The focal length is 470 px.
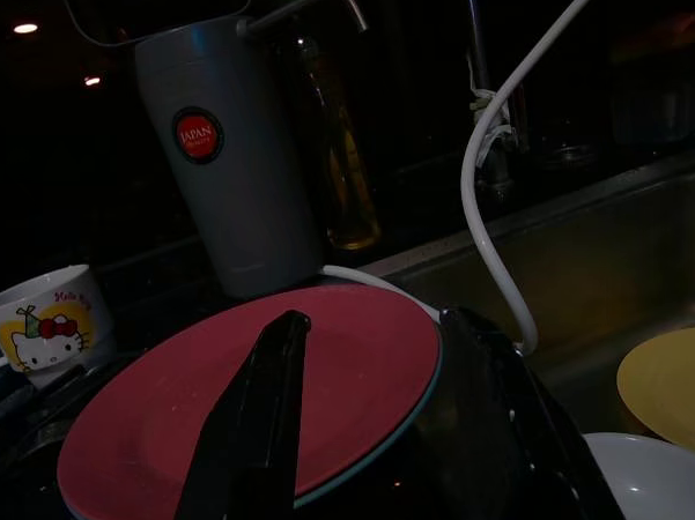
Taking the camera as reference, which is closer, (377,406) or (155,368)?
(377,406)

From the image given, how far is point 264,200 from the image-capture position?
42.6 cm

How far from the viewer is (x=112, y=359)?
38.5 centimetres

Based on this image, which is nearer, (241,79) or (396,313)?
(396,313)

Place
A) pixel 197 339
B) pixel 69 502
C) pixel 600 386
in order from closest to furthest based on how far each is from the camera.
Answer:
pixel 69 502 → pixel 197 339 → pixel 600 386

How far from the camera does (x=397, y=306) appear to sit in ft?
0.994

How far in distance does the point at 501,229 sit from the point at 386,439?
1.261 feet

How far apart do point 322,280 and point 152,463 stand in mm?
267

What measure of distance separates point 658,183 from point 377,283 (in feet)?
1.175

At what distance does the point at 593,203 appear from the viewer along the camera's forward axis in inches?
21.28

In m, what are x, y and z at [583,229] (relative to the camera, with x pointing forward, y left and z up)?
(0.535, -0.266, 0.035)

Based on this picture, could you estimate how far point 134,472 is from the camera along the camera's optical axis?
0.240 meters

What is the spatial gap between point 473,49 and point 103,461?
1.704ft

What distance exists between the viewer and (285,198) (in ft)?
1.435

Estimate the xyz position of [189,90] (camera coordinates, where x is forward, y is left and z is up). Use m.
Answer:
(0.385, 0.130, 0.139)

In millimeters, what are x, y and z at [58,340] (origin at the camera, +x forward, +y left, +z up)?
(365, 226, -63)

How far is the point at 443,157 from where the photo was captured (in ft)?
1.980

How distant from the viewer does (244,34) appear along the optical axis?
38.5 cm

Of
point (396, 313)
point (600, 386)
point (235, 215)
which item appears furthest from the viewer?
point (600, 386)

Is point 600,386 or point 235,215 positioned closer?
point 235,215

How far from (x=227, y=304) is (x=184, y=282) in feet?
0.365

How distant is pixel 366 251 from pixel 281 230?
11.5 centimetres

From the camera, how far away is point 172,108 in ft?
1.285
